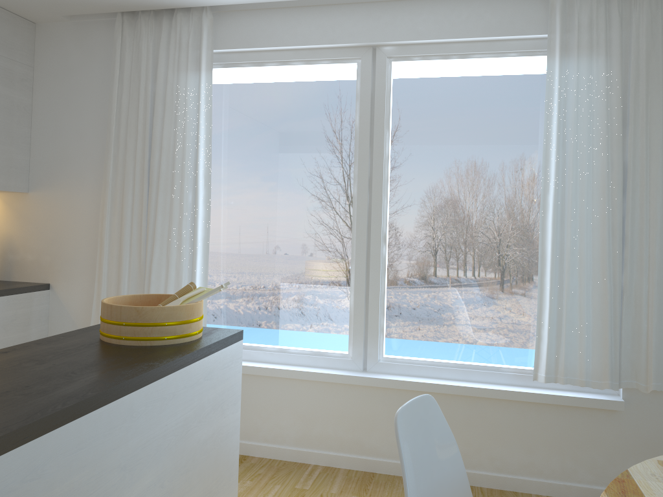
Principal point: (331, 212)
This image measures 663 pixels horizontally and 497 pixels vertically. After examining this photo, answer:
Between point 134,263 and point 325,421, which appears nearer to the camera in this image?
point 325,421

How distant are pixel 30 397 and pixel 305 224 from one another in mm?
2197

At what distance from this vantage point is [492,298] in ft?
10.6

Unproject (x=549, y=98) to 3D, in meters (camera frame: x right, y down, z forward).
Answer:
(1.17, -0.61, 3.07)

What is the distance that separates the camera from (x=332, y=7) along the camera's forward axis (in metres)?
3.39

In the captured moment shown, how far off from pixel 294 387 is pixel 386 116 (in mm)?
1694

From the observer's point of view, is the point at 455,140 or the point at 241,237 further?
the point at 241,237

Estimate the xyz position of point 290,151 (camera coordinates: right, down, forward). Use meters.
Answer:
(-0.25, -0.38, 3.53)

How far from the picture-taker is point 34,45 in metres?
3.89

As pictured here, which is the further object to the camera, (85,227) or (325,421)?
(85,227)

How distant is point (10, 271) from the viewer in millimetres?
3880

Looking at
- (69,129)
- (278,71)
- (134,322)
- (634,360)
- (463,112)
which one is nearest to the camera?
(134,322)

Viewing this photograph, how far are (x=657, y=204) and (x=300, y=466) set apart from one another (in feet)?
7.86

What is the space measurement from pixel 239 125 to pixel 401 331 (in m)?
1.61

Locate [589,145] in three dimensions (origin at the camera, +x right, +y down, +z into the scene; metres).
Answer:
(1.33, -0.35, 2.96)

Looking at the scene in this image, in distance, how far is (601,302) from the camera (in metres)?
2.89

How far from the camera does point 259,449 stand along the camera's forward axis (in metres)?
3.41

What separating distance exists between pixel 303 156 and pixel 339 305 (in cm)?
93

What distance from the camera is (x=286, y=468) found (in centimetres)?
327

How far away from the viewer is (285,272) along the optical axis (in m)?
3.51

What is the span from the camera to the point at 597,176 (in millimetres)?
2944

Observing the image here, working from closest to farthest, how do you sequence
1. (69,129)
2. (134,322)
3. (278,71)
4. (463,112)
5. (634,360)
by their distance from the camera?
1. (134,322)
2. (634,360)
3. (463,112)
4. (278,71)
5. (69,129)

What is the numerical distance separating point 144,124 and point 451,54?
1.92 meters
